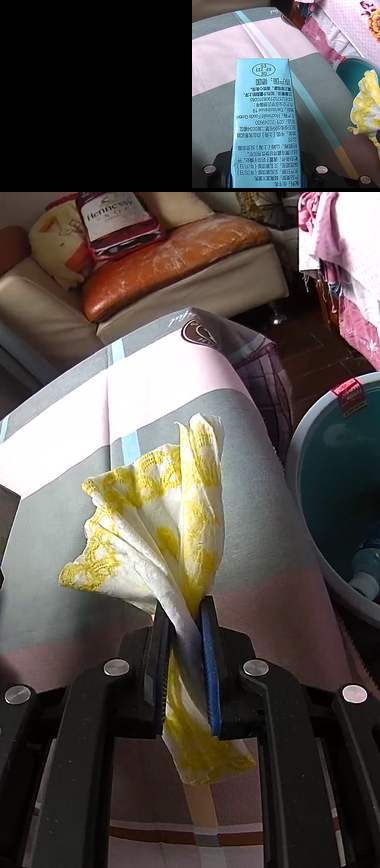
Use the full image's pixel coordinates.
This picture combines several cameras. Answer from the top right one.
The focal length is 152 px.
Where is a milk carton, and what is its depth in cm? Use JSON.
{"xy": [266, 141], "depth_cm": 8.1}
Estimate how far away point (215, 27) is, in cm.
27.8
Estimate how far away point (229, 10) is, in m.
0.83
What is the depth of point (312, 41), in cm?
69.6
